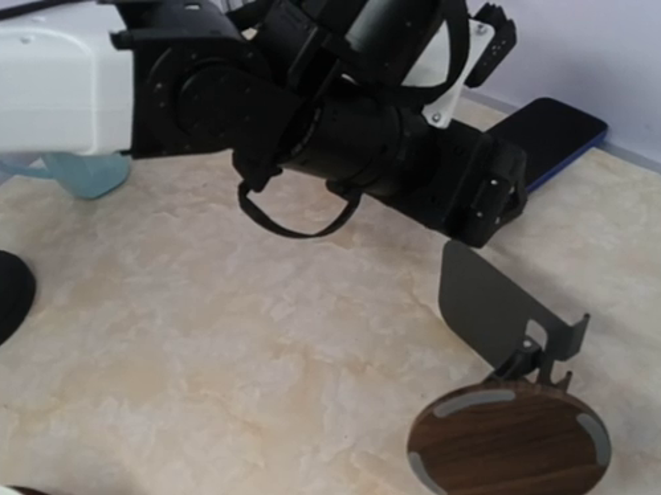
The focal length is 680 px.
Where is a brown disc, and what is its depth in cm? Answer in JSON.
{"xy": [496, 446], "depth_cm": 30.0}
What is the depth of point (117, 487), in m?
0.385
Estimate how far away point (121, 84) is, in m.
0.263
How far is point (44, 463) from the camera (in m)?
0.405
